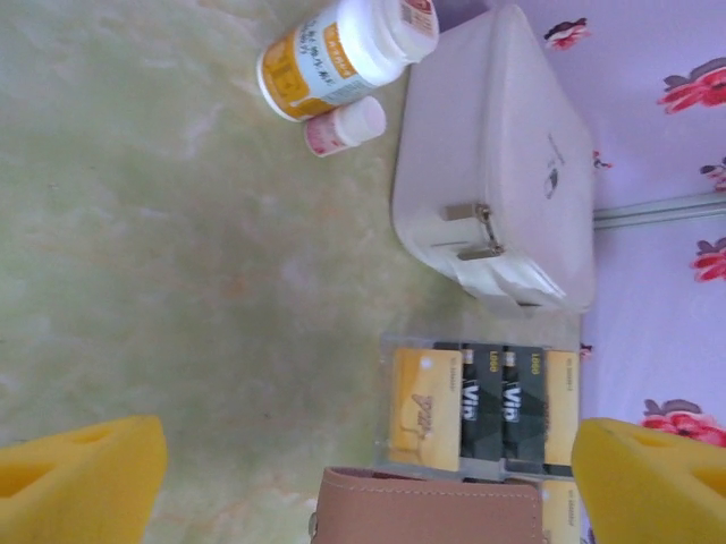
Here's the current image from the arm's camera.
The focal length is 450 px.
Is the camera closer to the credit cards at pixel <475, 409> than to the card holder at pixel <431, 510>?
nope
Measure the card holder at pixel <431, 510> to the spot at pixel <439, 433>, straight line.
8.1 inches
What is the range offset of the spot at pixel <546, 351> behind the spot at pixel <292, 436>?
2.8 inches
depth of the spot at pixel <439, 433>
12.9 inches
